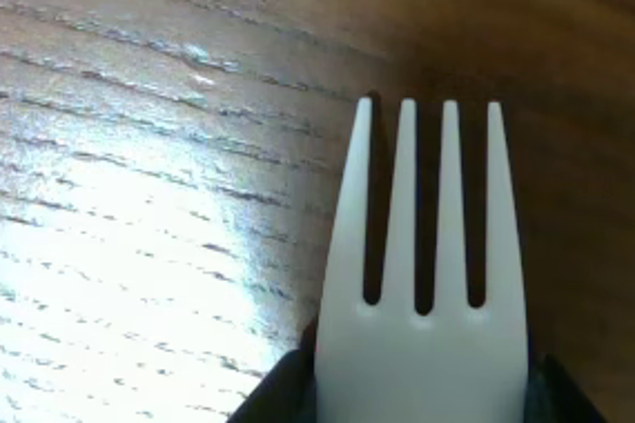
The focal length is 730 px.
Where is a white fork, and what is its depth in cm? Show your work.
Pixel: (417, 372)
Edges: (319, 321), (524, 328)
Apparent size = sqrt((524 - 319)^2 + (328 - 321)^2) = 205 px
True size: about 2.4 cm
Depth = focal length * true size / apparent size = 730 * 2.4 / 205 = 8.5 cm
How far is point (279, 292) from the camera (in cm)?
9.4
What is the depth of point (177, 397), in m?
0.098
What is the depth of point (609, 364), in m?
0.096
